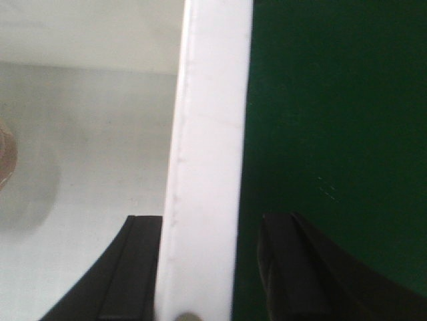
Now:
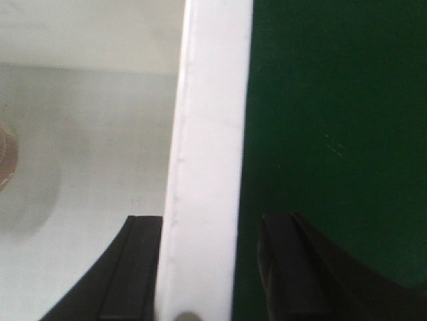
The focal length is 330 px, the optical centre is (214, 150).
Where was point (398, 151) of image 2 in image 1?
[392, 190]
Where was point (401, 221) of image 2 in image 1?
[396, 264]
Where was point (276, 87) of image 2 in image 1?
[267, 122]
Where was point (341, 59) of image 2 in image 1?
[334, 93]
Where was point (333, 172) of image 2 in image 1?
[325, 212]
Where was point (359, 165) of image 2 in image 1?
[353, 204]
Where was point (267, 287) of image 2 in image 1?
on the gripper
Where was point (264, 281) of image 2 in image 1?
on the gripper
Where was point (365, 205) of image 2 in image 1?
[358, 247]
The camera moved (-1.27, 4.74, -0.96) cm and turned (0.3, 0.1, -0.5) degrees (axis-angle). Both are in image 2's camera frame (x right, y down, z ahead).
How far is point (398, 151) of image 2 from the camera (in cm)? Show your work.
Same point in image 1: (392, 190)
Lens distortion: small
Corrected for the turn = (392, 190) rotated by (-0.3, -0.1, 0.5) degrees = (391, 193)
Shift in y = 193 - 151 = 42 px
Pixels from centre = 193 - 150 = 43 px
Depth = (focal length * move down - pixels from centre * move ahead) / shift = (330 * 4.74 - 43 * (-0.96)) / 42 = (1564.2 - (-41.28)) / 42 = 1605.48 / 42 = 38.2 cm
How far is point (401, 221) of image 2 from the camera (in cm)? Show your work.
Same point in image 1: (396, 264)
Lens distortion: small
Corrected for the turn = (396, 264) rotated by (-0.3, -0.1, 0.5) degrees = (395, 267)
Shift in y = 267 - 221 = 46 px
Pixels from centre = 267 - 150 = 117 px
Depth = (focal length * move down - pixels from centre * move ahead) / shift = (330 * 4.74 - 117 * (-0.96)) / 46 = (1564.2 - (-112.32)) / 46 = 1676.52 / 46 = 36.4 cm
